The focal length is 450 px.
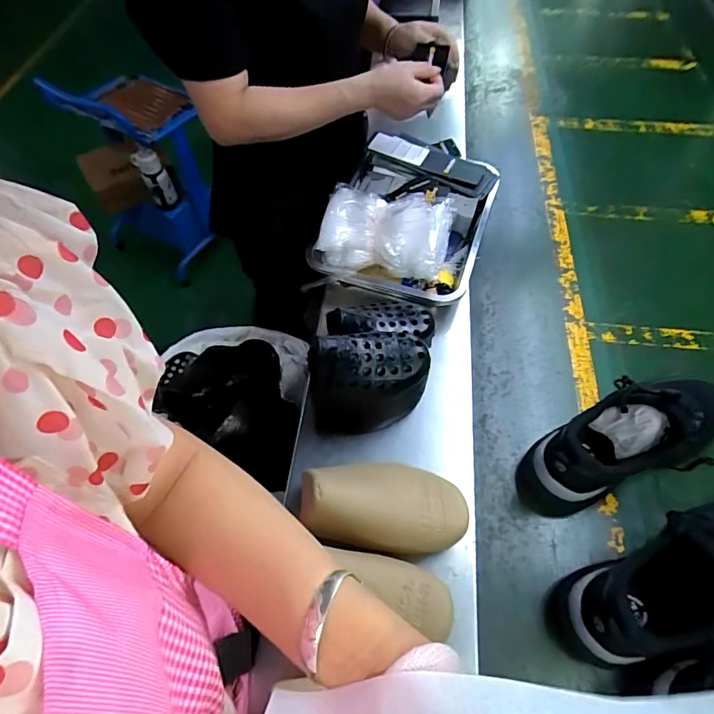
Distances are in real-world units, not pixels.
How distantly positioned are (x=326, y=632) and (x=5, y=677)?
0.527 feet

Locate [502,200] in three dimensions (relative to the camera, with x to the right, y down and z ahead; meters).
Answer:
(0.286, -0.307, 0.887)

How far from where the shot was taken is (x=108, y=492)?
22.0cm

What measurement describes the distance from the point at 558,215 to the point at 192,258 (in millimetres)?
1180

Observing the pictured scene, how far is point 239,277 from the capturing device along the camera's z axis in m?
1.558

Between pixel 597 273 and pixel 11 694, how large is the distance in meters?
0.857

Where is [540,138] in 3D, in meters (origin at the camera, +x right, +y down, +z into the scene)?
(0.386, -0.458, 0.948)

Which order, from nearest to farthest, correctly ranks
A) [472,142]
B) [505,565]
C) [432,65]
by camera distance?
[505,565] < [432,65] < [472,142]

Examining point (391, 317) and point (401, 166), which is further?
point (401, 166)

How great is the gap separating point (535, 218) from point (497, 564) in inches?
24.60

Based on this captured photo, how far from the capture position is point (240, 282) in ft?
5.128

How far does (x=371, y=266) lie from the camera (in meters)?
0.719

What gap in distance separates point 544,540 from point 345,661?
40.0cm

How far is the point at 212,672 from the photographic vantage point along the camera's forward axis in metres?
0.257

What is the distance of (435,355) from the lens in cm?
66.6

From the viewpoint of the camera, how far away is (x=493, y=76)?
3.543ft

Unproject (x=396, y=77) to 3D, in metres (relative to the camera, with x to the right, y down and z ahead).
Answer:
(0.054, -0.381, 0.617)

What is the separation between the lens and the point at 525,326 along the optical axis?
28.64 inches

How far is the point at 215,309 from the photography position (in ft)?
5.370

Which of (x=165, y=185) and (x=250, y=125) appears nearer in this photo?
(x=250, y=125)

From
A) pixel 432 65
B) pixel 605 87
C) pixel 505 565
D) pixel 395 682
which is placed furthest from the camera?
pixel 605 87

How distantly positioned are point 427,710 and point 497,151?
42.47 inches

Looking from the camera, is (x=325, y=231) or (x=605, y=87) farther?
(x=605, y=87)
